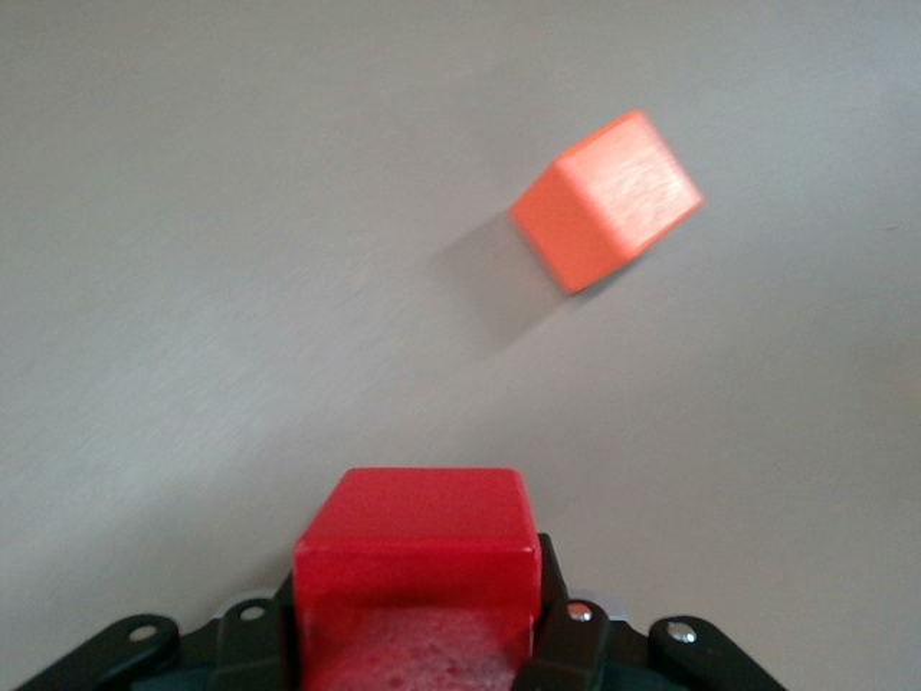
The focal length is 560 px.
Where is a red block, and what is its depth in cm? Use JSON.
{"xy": [418, 560], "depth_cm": 11.1}
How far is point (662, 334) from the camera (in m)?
0.267
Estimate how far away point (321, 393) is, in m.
0.207
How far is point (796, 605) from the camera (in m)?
0.262
